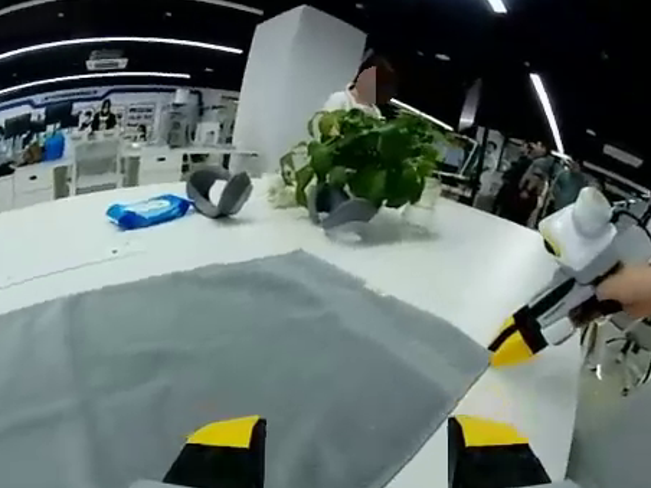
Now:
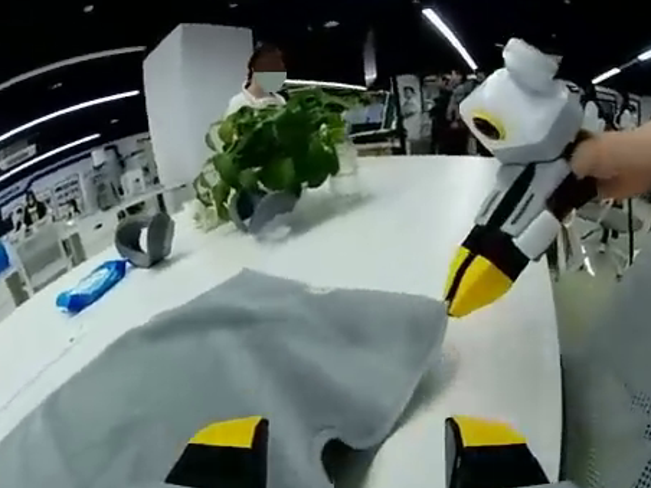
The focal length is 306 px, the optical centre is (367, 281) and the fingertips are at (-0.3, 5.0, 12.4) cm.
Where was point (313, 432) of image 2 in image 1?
[347, 424]
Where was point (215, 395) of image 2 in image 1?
[258, 358]
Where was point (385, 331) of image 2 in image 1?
[430, 353]
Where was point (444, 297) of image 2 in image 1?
[487, 346]
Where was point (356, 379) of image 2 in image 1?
[397, 389]
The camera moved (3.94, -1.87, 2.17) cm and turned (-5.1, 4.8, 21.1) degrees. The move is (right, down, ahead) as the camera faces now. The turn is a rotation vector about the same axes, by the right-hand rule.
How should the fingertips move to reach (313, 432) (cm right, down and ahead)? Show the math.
In image 1: (347, 424)
Lens distortion: too large to triangulate
Estimated depth ≈ 18.8 cm
Right of the camera ≈ -3.7 cm
Down from the camera ≈ 10.3 cm
From the fingertips = (right, down, depth) - fingertips = (-3.7, 10.3, 18.8) - (-0.3, 5.0, 12.4) = (-3.4, 5.3, 6.4) cm
Between the fingers? no
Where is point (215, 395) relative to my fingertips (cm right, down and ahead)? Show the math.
In image 1: (258, 358)
Lens distortion: too large to triangulate
Estimated depth ≈ 22.1 cm
Right of the camera ≈ -12.8 cm
Down from the camera ≈ 9.6 cm
From the fingertips = (right, down, depth) - fingertips = (-12.8, 9.6, 22.1) - (-0.3, 5.0, 12.4) = (-12.5, 4.6, 9.7) cm
Between the fingers? no
